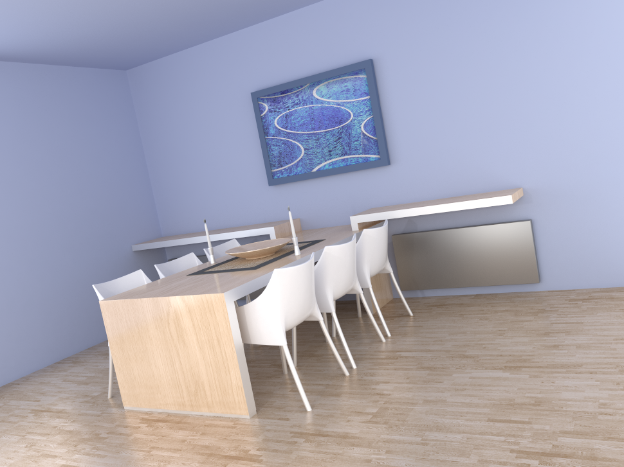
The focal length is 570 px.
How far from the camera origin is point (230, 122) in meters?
5.68

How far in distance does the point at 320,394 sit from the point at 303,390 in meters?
0.22

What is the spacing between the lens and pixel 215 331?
124 inches

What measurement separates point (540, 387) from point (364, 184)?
8.66 feet

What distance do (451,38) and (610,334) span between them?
2509 mm

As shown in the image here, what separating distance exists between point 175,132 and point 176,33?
119 cm

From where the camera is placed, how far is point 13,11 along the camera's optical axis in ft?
12.7

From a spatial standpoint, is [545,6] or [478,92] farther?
[478,92]

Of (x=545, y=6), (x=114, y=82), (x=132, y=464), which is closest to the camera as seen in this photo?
(x=132, y=464)

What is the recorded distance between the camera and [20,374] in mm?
4849

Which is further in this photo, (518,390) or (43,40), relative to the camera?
(43,40)

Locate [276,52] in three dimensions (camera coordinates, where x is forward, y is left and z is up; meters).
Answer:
(5.28, 0.33, 1.67)

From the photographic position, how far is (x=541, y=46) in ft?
13.8

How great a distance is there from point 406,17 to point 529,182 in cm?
166

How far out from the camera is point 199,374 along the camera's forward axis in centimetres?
326

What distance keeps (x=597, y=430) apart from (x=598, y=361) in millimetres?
744

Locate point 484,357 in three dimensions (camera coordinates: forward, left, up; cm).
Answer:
(338, -102, -74)

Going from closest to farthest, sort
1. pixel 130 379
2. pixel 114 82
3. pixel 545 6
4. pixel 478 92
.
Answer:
pixel 130 379
pixel 545 6
pixel 478 92
pixel 114 82

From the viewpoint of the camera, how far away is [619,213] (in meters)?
4.16

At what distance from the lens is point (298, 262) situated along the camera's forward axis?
3.74 metres

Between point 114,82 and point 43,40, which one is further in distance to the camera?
point 114,82

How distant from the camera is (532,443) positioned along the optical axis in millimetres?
2364

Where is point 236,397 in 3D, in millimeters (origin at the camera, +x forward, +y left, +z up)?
(3161, 418, -912)
